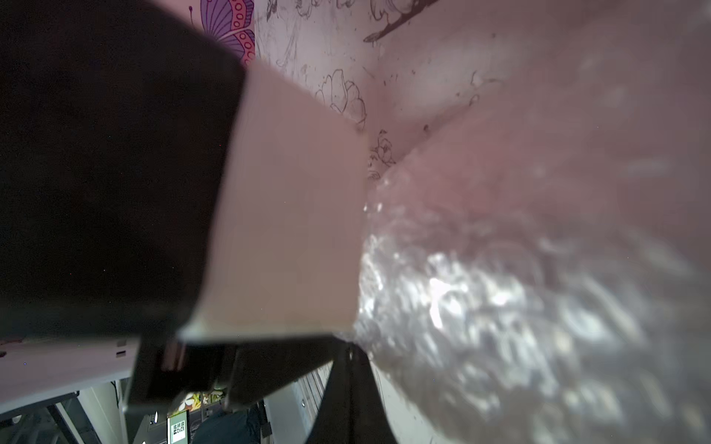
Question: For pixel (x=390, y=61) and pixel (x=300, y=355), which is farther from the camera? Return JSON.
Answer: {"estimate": "pixel (x=390, y=61)"}

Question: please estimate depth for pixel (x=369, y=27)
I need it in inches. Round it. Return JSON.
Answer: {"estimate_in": 6}

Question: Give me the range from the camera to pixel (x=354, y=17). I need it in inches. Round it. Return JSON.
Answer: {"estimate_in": 7}

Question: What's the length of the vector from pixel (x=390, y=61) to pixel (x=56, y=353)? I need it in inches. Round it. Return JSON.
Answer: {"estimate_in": 16}

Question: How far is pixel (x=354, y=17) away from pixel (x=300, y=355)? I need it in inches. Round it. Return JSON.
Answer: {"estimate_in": 8}

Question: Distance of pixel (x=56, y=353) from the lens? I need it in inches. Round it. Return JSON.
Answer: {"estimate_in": 10}

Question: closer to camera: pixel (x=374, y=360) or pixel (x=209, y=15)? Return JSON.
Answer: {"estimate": "pixel (x=374, y=360)"}

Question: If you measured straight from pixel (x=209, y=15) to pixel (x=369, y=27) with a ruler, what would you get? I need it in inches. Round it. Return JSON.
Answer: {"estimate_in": 19}

